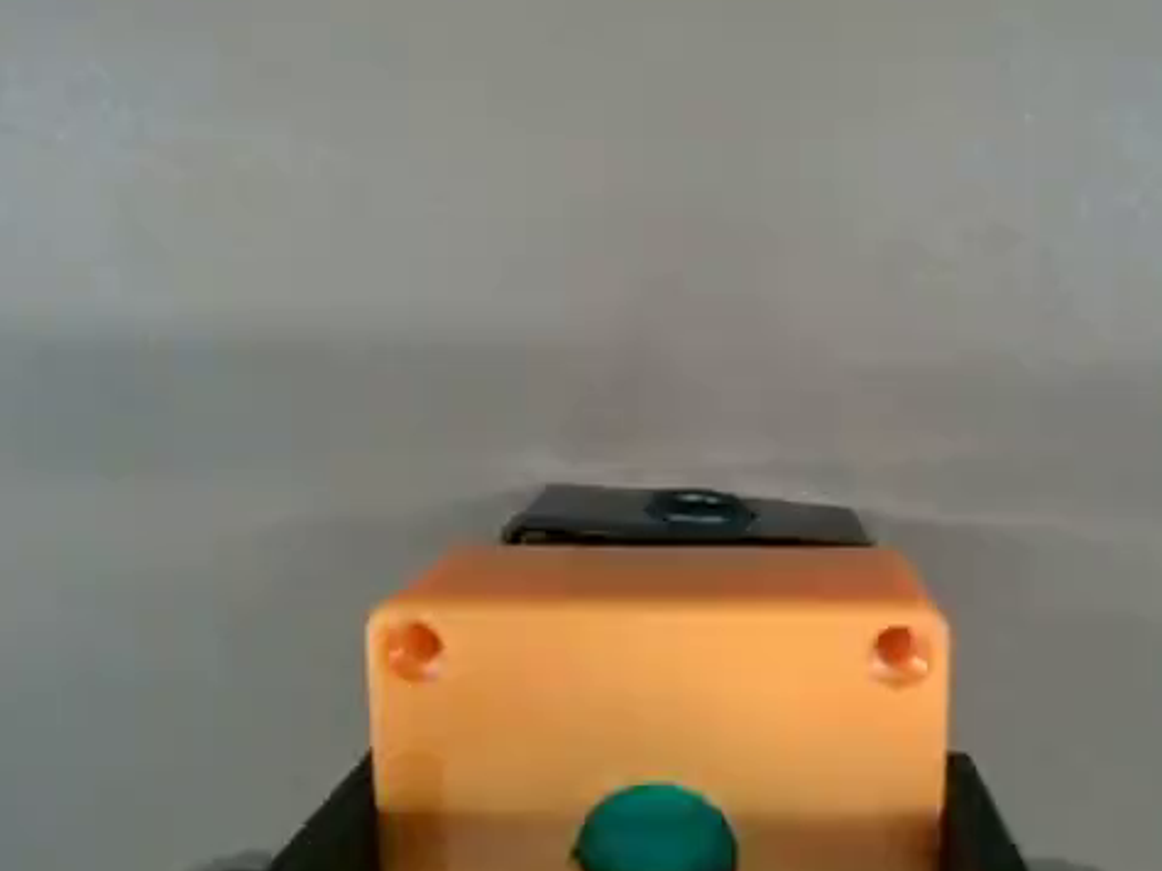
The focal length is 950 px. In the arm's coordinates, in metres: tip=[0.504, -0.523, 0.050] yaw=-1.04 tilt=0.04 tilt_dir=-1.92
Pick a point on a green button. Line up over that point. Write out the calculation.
Green button: pixel (654, 852)
Spot straight below the gripper: (675, 773)
Error right in the image ≈ -0.002 m
Error up in the image ≈ 0.005 m, ignoring height (the point only appears below the landing spot because of the viewpoint)
Image right, in the arm's axes = (cos(yaw), sin(yaw)) = (cos(-1.04), sin(-1.04)) = (0.506, -0.862)
Image up, in the arm's axes = (-sin(yaw), cos(yaw)) = (0.862, 0.506)
Move = error right * image right + error up * image up = -0.002 * (0.506, -0.862) + 0.005 * (0.862, 0.506) = (0.003, 0.004) m
Goal = tip + move = (0.504, -0.523) + (0.003, 0.004) = (0.507, -0.519) m
Length of the move = sqrt(0.003^2 + 0.004^2) = 0.005 m
Lined up to begin with (within 0.02 m)? 0.005 < 0.02, so yes
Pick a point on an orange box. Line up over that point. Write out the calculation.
Orange box: pixel (529, 722)
Spot straight below the gripper: (675, 773)
Error right in the image ≈ -0.017 m
Error up in the image ≈ 0.022 m
Image right, in the arm's axes = (cos(yaw), sin(yaw)) = (cos(-1.04), sin(-1.04)) = (0.506, -0.862)
Image up, in the arm's axes = (-sin(yaw), cos(yaw)) = (0.862, 0.506)
Move = error right * image right + error up * image up = -0.017 * (0.506, -0.862) + 0.022 * (0.862, 0.506) = (0.010, 0.026) m
Goal = tip + move = (0.504, -0.523) + (0.010, 0.026) = (0.514, -0.497) m
Length of the move = sqrt(0.010^2 + 0.026^2) = 0.028 m
Lined up to begin with (within 0.02 m)? 0.028 >= 0.02, so no
